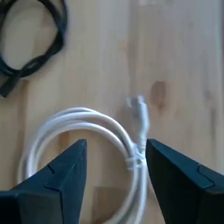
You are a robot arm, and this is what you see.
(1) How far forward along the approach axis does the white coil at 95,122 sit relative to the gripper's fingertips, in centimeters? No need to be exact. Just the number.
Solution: 11
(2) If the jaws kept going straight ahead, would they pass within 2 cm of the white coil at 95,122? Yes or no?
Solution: No
